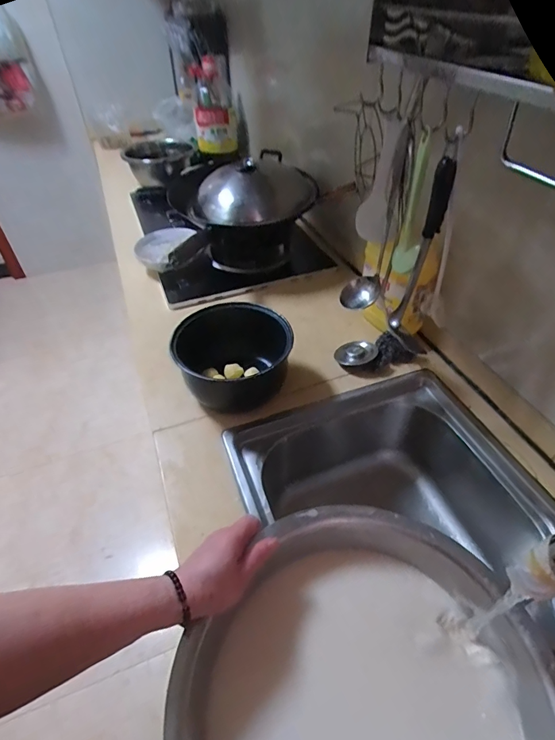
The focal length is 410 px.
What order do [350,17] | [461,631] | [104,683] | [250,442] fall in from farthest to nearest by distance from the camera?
[350,17] → [104,683] → [250,442] → [461,631]

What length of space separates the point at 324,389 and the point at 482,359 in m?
0.316

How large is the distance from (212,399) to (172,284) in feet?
1.383

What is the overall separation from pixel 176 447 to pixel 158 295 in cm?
55.3

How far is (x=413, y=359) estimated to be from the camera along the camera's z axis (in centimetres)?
83.7

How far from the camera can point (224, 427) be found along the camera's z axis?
0.715m

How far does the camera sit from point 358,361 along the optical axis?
79.7cm

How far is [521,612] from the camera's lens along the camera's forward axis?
39.6cm

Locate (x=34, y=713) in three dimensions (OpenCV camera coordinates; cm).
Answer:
(-61.1, 86.5, 103.7)

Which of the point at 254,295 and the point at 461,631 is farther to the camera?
the point at 254,295

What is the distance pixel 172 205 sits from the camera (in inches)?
45.99

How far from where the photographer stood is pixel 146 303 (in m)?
1.115

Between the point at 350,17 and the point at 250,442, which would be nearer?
the point at 250,442

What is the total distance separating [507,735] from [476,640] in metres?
0.079

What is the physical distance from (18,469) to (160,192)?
1.174 meters

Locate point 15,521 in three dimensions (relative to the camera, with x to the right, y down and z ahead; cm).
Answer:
(-91.4, 53.1, 143.8)

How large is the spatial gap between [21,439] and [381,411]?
5.272 feet

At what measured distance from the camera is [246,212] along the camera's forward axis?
0.948 meters

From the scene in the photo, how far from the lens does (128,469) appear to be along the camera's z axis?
1.571 m

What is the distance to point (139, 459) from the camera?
63.02 inches

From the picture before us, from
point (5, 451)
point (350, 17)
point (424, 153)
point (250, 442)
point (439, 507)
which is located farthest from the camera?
point (5, 451)

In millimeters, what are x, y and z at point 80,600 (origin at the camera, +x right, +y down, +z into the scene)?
(-162, 189, 338)

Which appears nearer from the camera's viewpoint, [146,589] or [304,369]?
[146,589]
